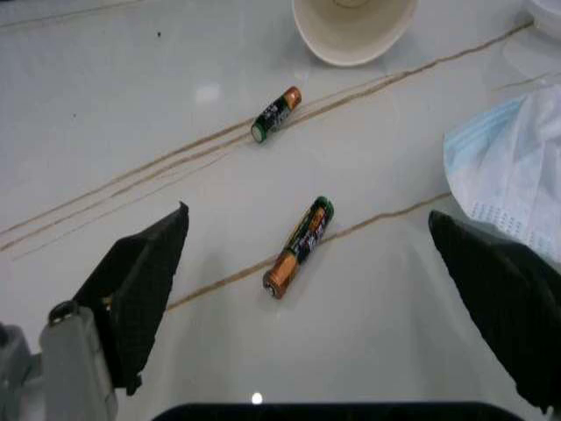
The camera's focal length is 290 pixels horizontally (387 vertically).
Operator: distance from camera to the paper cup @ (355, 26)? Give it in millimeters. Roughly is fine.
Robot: 228 millimetres
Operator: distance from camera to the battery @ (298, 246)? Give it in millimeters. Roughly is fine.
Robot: 131 millimetres
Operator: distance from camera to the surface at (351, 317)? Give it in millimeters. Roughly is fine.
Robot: 117 millimetres
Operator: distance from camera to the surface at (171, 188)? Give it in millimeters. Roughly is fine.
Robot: 170 millimetres
